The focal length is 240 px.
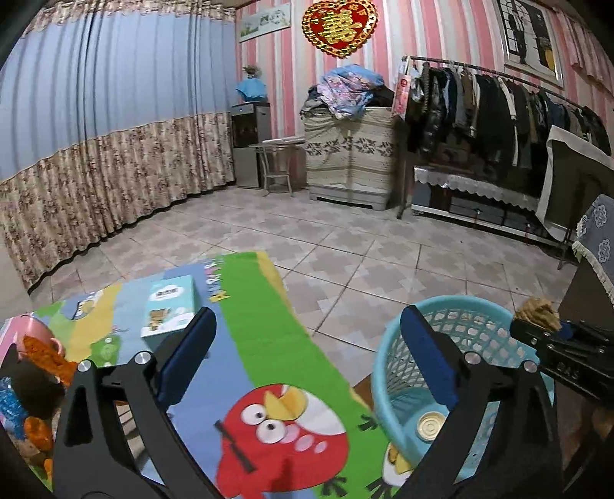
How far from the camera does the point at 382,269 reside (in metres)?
1.208

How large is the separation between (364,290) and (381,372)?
0.893 metres

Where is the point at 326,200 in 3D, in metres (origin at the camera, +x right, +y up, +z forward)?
(0.186, 0.406, 2.193)

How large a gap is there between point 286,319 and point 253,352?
0.068 meters

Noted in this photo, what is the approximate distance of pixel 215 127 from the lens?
2415 millimetres

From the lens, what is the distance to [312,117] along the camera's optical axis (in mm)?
1827

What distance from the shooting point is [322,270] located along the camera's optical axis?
1.225 meters

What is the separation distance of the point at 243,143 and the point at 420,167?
1.947 m

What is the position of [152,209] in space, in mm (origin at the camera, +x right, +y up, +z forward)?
(-1607, 364, 2084)

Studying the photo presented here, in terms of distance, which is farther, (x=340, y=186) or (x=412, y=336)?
(x=340, y=186)

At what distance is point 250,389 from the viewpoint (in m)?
0.204

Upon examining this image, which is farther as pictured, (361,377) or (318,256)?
(318,256)

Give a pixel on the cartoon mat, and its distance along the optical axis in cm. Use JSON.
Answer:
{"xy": [265, 345], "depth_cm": 25.7}

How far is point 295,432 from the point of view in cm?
16.4

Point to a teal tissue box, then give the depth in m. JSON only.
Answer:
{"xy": [172, 304], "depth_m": 0.251}

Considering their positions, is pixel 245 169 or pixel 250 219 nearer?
pixel 250 219

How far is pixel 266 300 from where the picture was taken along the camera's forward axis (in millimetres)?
332

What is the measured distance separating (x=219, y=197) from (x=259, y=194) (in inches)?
18.65

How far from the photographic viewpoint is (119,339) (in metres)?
0.236
